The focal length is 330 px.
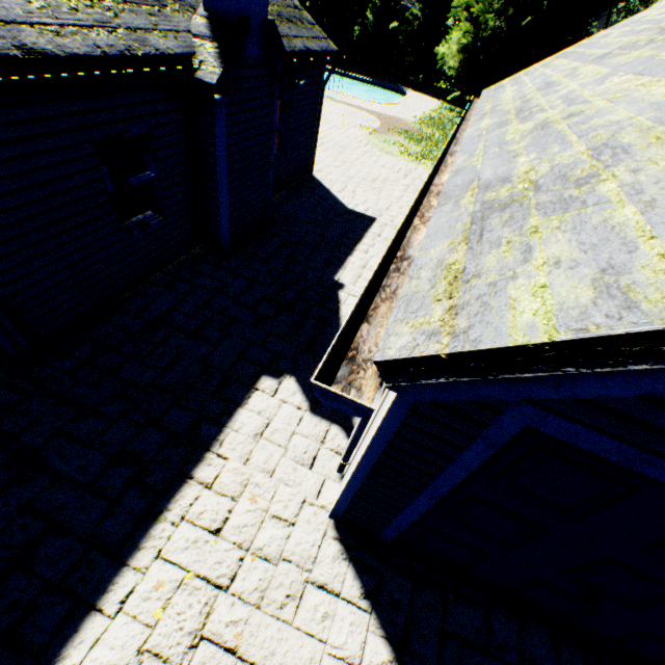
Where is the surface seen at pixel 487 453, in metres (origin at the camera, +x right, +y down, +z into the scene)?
(1.08, 0.84, 2.32)

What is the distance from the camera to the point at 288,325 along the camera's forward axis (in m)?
6.29

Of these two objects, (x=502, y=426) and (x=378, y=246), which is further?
(x=378, y=246)

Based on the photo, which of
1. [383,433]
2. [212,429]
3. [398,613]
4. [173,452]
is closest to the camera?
[383,433]

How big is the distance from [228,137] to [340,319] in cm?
396

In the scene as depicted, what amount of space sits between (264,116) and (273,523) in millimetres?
7411

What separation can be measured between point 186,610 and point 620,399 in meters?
4.06

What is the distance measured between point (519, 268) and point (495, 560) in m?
3.36

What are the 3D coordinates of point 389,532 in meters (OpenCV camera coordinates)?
(0.64, 2.25, 3.74)

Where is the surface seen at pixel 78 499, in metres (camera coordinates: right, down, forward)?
(-2.85, 1.87, 3.73)

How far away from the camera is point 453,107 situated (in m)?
29.0

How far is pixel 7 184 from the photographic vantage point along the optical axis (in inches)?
149

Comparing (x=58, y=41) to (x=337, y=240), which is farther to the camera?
(x=337, y=240)

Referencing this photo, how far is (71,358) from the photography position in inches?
195

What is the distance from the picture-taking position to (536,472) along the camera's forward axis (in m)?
2.34

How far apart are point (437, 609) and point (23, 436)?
5.26 meters

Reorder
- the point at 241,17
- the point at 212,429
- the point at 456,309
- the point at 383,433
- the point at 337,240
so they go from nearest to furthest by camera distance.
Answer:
the point at 456,309 < the point at 383,433 < the point at 212,429 < the point at 241,17 < the point at 337,240

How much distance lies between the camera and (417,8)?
112ft

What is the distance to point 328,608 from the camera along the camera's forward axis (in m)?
3.47

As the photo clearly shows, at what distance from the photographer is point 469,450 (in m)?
2.37

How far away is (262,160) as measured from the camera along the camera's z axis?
750 cm

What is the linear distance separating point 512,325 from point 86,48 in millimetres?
5460

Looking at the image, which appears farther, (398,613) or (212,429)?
(212,429)
